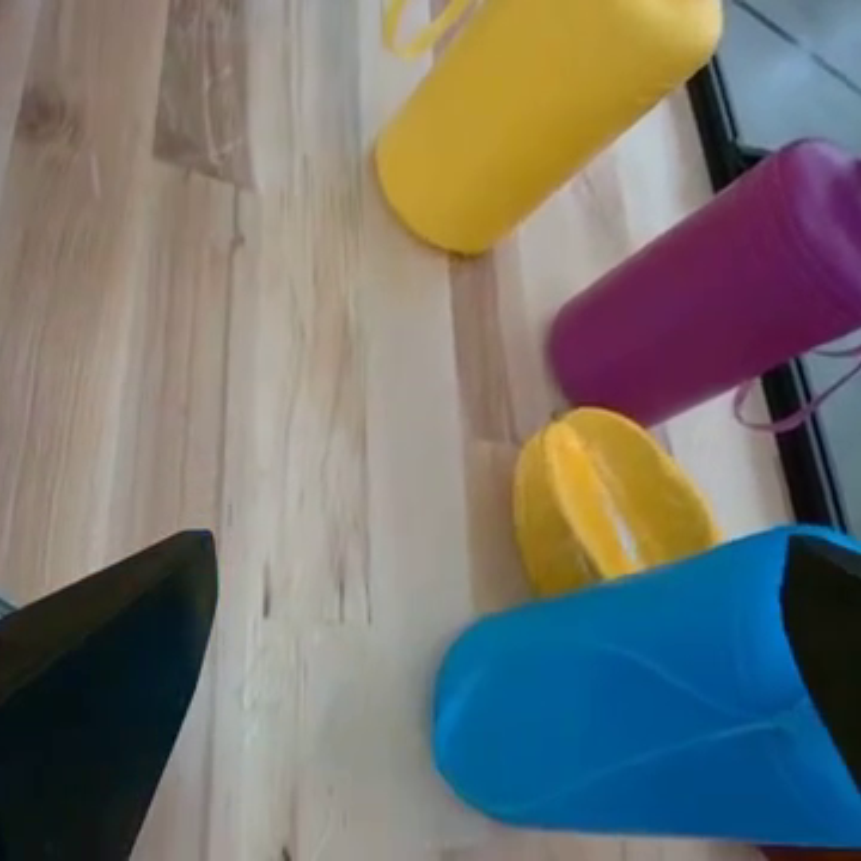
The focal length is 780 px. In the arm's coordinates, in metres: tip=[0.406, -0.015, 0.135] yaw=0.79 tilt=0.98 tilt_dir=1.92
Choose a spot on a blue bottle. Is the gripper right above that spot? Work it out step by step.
Blue bottle: at (689, 697)
Where the gripper would land: (180, 706)
Gap right in the image ~ 0.082 m
Gap up in the image ~ -0.005 m
Image right, in the arm's axes = (cos(yaw), sin(yaw)) = (cos(0.79), sin(0.79)) = (0.704, 0.710)
Image up, in the arm's axes = (-sin(yaw), cos(yaw)) = (-0.710, 0.704)
Move = gap right * image right + gap up * image up = 0.082 * (0.704, 0.710) + (-0.005) * (-0.710, 0.704) = (0.061, 0.055) m
Goal = tip + move = (0.406, -0.015) + (0.061, 0.055) = (0.467, 0.040) m
Distance to move = sqrt(0.061**2 + 0.055**2) = 0.082 m
Lined up (within 0.02 m)? 0.082 >= 0.02, so no
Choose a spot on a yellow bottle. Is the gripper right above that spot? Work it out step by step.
Yellow bottle: at (544, 99)
Where the gripper would land: (180, 706)
Gap right in the image ~ 0.071 m
Gap up in the image ~ 0.201 m
Image right, in the arm's axes = (cos(yaw), sin(yaw)) = (cos(0.79), sin(0.79)) = (0.704, 0.710)
Image up, in the arm's axes = (-sin(yaw), cos(yaw)) = (-0.710, 0.704)
Move = gap right * image right + gap up * image up = 0.071 * (0.704, 0.710) + 0.201 * (-0.710, 0.704) = (-0.093, 0.192) m
Goal = tip + move = (0.406, -0.015) + (-0.093, 0.192) = (0.313, 0.177) m
Distance to move = sqrt((-0.093)**2 + 0.192**2) = 0.213 m
Lined up (within 0.02 m)? 0.213 >= 0.02, so no
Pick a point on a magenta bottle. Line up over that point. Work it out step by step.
Magenta bottle: at (761, 259)
Where the gripper would land: (180, 706)
Gap right in the image ~ 0.155 m
Gap up in the image ~ 0.153 m
Image right, in the arm's axes = (cos(yaw), sin(yaw)) = (cos(0.79), sin(0.79)) = (0.704, 0.710)
Image up, in the arm's axes = (-sin(yaw), cos(yaw)) = (-0.710, 0.704)
Move = gap right * image right + gap up * image up = 0.155 * (0.704, 0.710) + 0.153 * (-0.710, 0.704) = (0.000, 0.218) m
Goal = tip + move = (0.406, -0.015) + (0.000, 0.218) = (0.406, 0.203) m
Distance to move = sqrt(0.000**2 + 0.218**2) = 0.218 m
Lined up before the move (within 0.02 m)? 0.218 >= 0.02, so no
